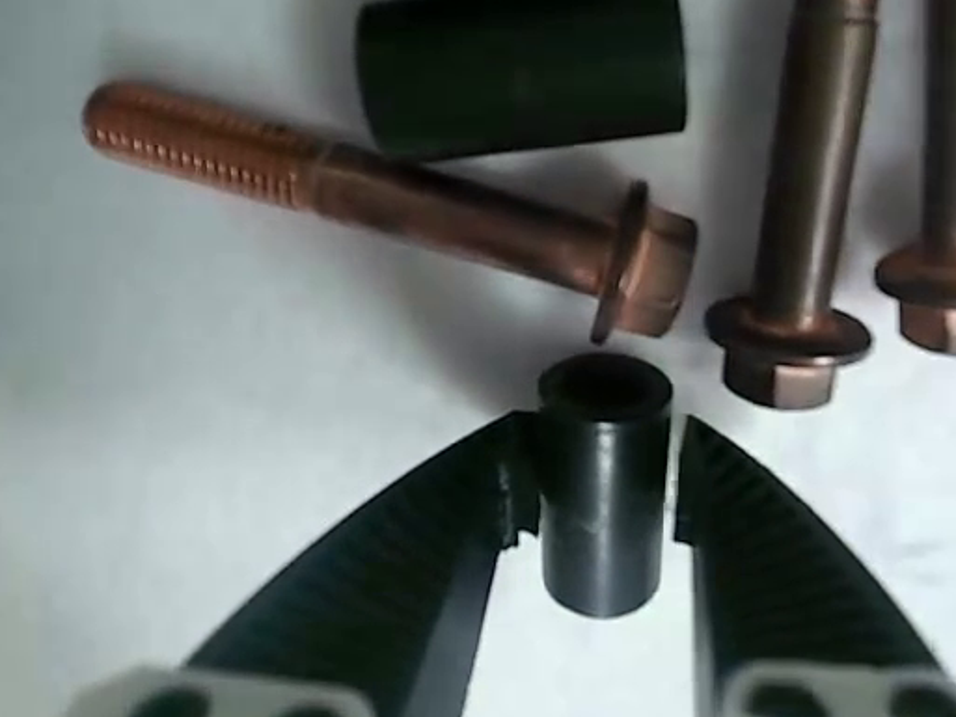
the black sleeve measured width ... 1.7 centimetres
the black sleeve maximum length ... 3.7 centimetres
range the black sleeve at (606, 520) to the table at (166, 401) ... 6.8 centimetres
